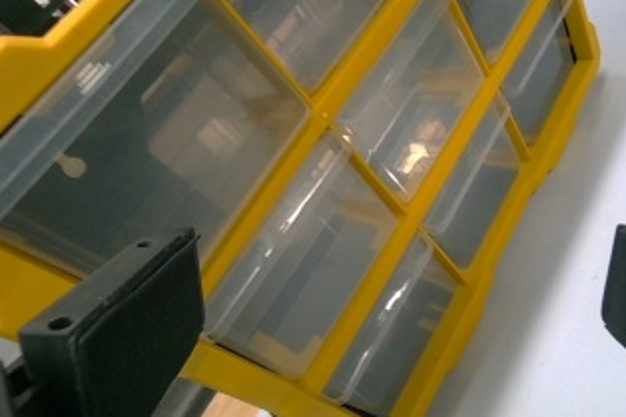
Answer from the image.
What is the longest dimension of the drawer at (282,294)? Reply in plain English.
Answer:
Roughly 109 mm at its longest.
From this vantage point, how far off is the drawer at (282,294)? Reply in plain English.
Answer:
Close to 219 mm.
